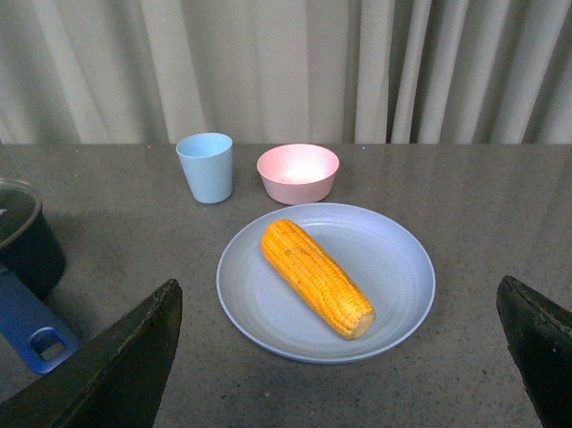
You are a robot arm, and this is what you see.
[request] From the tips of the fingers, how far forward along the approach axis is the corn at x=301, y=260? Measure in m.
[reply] About 0.226m
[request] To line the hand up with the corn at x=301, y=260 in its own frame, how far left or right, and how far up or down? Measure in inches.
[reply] 0.6in left, 6.8in down
